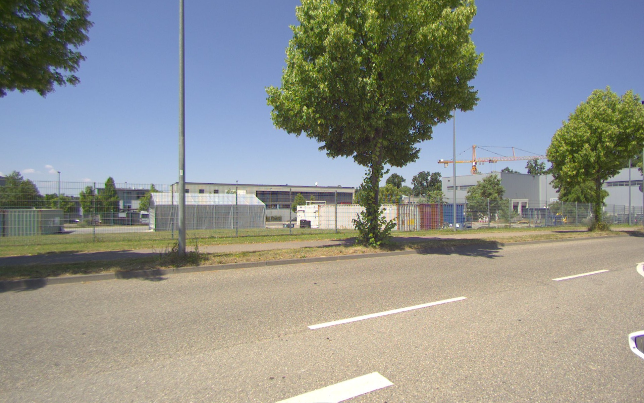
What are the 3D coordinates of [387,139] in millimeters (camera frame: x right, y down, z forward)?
(2174, -2110, 11348)

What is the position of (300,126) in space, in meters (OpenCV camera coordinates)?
(-0.71, -2.17, 9.66)

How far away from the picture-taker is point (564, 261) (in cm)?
881

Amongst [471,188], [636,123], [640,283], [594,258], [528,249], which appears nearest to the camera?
[640,283]

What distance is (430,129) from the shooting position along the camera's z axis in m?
12.0

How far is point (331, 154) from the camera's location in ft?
37.4

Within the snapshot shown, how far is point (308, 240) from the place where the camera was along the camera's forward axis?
11.9 m

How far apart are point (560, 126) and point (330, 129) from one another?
1550 cm

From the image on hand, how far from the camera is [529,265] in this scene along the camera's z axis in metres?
8.13

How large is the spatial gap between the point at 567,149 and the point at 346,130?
15.2 metres

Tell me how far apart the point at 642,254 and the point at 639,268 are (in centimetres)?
317

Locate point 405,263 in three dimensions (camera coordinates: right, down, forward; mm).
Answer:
(1948, 1380, 7995)

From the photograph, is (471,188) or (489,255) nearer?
(489,255)

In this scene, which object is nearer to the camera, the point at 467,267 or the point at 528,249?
the point at 467,267

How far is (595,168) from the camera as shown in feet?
61.4

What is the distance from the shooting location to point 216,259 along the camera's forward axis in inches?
291

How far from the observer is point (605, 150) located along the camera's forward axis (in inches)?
711

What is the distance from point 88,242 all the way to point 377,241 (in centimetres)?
916

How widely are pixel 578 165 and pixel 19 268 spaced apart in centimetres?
2235

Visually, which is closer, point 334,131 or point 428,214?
point 334,131

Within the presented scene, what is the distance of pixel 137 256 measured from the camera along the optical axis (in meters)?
7.68

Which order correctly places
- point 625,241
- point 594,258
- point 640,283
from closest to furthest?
point 640,283
point 594,258
point 625,241

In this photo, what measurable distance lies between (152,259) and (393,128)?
25.2ft
